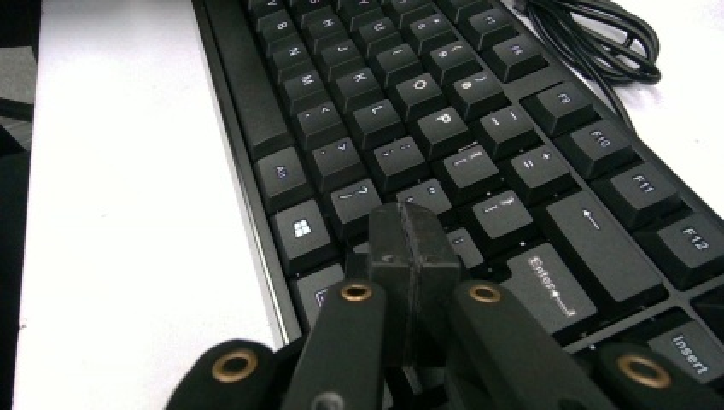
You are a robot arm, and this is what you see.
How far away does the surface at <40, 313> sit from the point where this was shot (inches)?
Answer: about 5.3 in
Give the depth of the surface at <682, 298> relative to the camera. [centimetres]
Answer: about 9.7 cm
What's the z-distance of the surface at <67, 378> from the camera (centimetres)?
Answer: about 12.2 cm
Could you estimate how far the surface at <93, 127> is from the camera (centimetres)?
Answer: about 17.6 cm
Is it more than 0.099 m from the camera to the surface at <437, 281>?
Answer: no
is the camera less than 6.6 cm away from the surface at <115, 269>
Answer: no
